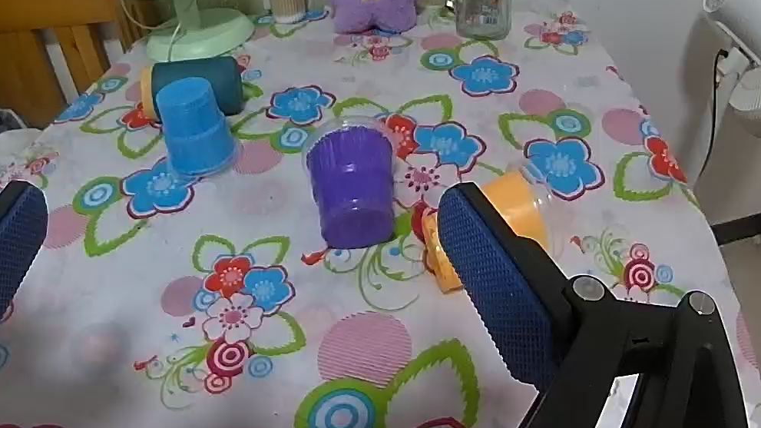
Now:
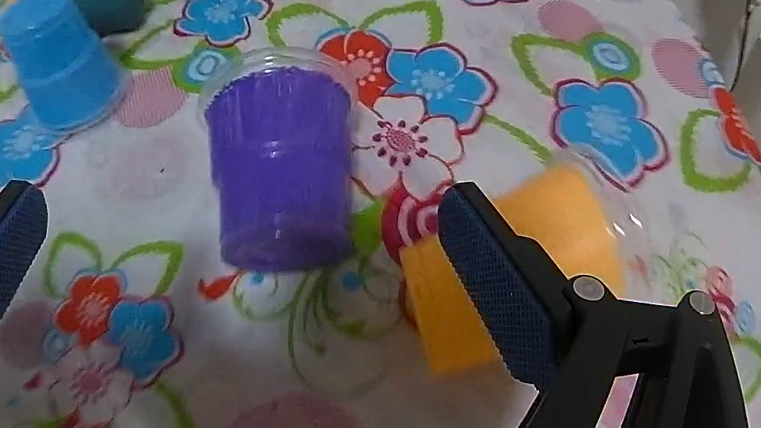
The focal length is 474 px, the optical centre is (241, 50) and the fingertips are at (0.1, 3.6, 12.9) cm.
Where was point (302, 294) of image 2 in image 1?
[365, 259]
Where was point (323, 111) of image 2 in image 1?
[379, 152]
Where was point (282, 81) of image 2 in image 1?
[355, 134]
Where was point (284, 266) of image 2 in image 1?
[354, 244]
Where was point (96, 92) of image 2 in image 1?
[221, 151]
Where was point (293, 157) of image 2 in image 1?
[363, 174]
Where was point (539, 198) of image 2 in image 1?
[496, 188]
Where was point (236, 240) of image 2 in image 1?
[328, 224]
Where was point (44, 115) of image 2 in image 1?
[182, 165]
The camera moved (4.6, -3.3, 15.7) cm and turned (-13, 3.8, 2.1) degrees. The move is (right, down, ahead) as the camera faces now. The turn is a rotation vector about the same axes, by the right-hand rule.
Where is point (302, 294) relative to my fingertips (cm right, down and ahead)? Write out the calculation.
Match in image 1: (365, 259)
Lens distortion: noticeable, but triangulation still works here
Without the rotation = (365, 259) rotated by (13, -3.8, -2.1) degrees = (330, 135)
Shift in y = 135 - 294 = -159 px
Pixels from centre = 135 - 50 = 85 px
Depth = (focal length * move down - pixels from centre * move ahead) / shift = (474 * (-3.3) - 85 * 15.7) / (-159) = (-1564.2 - 1334.5) / (-159) = -2898.7 / (-159) = 18.2 cm
Right of the camera: about 2.6 cm
Down from the camera: about 10.4 cm
From the fingertips = (right, down, depth) - fingertips = (2.6, 10.4, 18.2) - (0.1, 3.6, 12.9) = (2.5, 6.8, 5.3) cm
Is that point where the fingertips would close? no
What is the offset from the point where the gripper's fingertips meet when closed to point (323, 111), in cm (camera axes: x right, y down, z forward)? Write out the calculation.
Match in image 1: (379, 152)
Lens distortion: too large to triangulate
Depth by eye: about 19.5 cm
Right of the camera = (x - centre x) * depth / focal length = (323 - 241) * 19.5 / 474 = 3.4 cm
Down from the camera = (y - centre y) * depth / focal length = (111 - 50) * 19.5 / 474 = 2.5 cm
From the fingertips = (right, down, depth) - fingertips = (3.4, 2.5, 19.5) - (0.1, 3.6, 12.9) = (3.3, -1.1, 6.6) cm
Is that point where the fingertips would close? no
